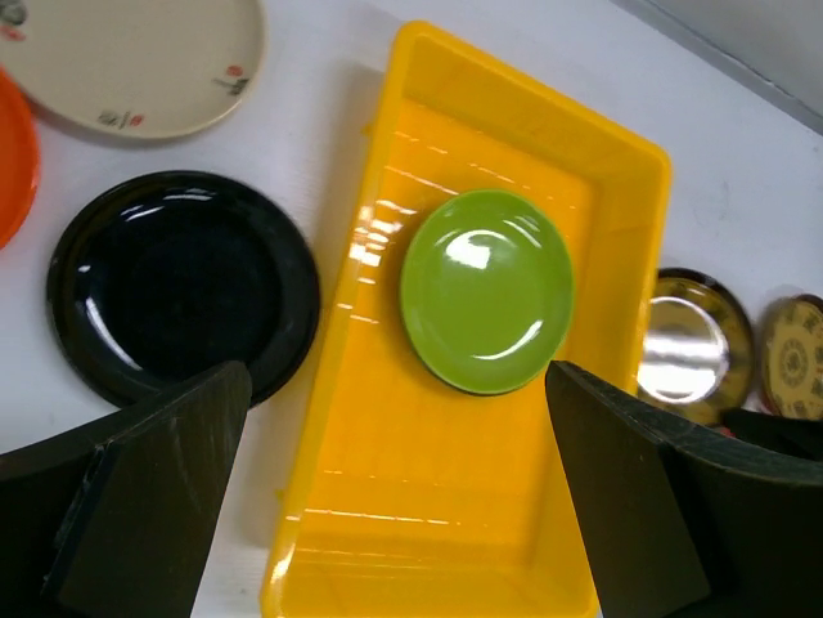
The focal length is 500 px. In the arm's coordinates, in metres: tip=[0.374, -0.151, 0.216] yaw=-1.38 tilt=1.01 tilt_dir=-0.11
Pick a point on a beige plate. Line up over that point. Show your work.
Beige plate: pixel (129, 58)
Where the gripper would land: (282, 357)
Error right in the picture ≈ -0.090 m
Error up in the picture ≈ 0.178 m
Picture right, in the arm's axes = (cos(yaw), sin(yaw)) = (cos(-1.38), sin(-1.38)) = (0.190, -0.982)
Picture up, in the arm's axes = (-sin(yaw), cos(yaw)) = (0.982, 0.190)
Move = error right · picture right + error up · picture up = -0.090 · (0.190, -0.982) + 0.178 · (0.982, 0.190) = (0.158, 0.122) m
New position = tip + move = (0.374, -0.151) + (0.158, 0.122) = (0.532, -0.029) m
Length of the move = √(0.158² + 0.122²) = 0.200 m
Lined up already (within 0.02 m)? 0.200 ≥ 0.02, so no
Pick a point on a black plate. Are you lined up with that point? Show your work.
Black plate: pixel (180, 283)
Where the gripper would land: (282, 357)
Error right in the picture ≈ -0.060 m
Error up in the picture ≈ 0.045 m
Picture right, in the arm's axes = (cos(yaw), sin(yaw)) = (cos(-1.38), sin(-1.38)) = (0.190, -0.982)
Picture up, in the arm's axes = (-sin(yaw), cos(yaw)) = (0.982, 0.190)
Move = error right · picture right + error up · picture up = -0.060 · (0.190, -0.982) + 0.045 · (0.982, 0.190) = (0.033, 0.067) m
New position = tip + move = (0.374, -0.151) + (0.033, 0.067) = (0.407, -0.084) m
Length of the move = √(0.033² + 0.067²) = 0.075 m
Lined up (within 0.02 m)? 0.075 ≥ 0.02, so no
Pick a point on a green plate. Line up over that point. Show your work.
Green plate: pixel (486, 290)
Where the gripper would land: (282, 357)
Error right in the picture ≈ 0.153 m
Error up in the picture ≈ 0.048 m
Picture right, in the arm's axes = (cos(yaw), sin(yaw)) = (cos(-1.38), sin(-1.38)) = (0.190, -0.982)
Picture up, in the arm's axes = (-sin(yaw), cos(yaw)) = (0.982, 0.190)
Move = error right · picture right + error up · picture up = 0.153 · (0.190, -0.982) + 0.048 · (0.982, 0.190) = (0.076, -0.141) m
New position = tip + move = (0.374, -0.151) + (0.076, -0.141) = (0.450, -0.292) m
Length of the move = √(0.076² + (-0.141)²) = 0.160 m
Lined up already (within 0.02 m)? 0.160 ≥ 0.02, so no
